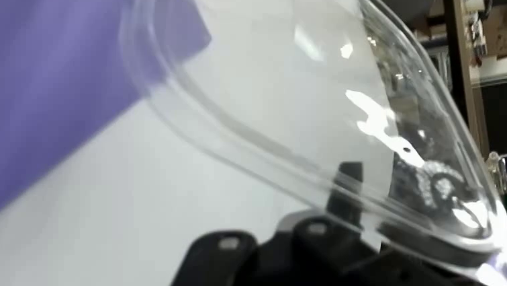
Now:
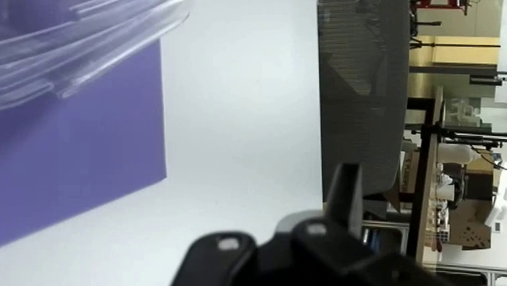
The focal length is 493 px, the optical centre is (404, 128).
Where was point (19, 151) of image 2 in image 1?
[30, 37]
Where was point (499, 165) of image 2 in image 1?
out of view
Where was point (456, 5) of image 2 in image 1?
out of view
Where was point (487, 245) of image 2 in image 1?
out of view
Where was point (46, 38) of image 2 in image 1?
out of view
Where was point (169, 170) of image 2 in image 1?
[212, 30]
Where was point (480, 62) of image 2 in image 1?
out of view
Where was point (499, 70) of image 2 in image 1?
out of view
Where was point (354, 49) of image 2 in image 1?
out of view
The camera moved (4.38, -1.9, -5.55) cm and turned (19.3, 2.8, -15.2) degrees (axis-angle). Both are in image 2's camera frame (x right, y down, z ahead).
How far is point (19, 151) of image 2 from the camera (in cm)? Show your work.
Match in image 1: (30, 37)
Lens distortion: small
Without the rotation = (30, 37) rotated by (-19.3, -2.8, 15.2) degrees = (22, 104)
Disparity in y = 104 - 151 = -47 px
Pixels from centre = 104 - 128 = -24 px
Depth = (focal length · move down - pixels from centre · move ahead) / disparity = (493 · (-1.9) - (-24) · (-5.55)) / (-47) = (-936.7 - 133.2) / (-47) = -1069.9 / (-47) = 22.8 cm
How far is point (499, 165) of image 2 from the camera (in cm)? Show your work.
Match in image 1: out of view, so can't triangulate
Depth ≈ 423.8 cm
